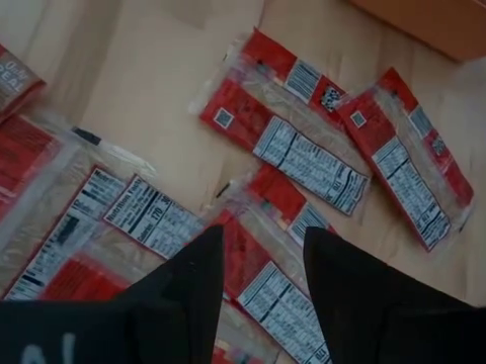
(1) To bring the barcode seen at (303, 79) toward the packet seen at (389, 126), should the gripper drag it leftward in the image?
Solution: No
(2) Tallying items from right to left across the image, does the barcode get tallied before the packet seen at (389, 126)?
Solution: No
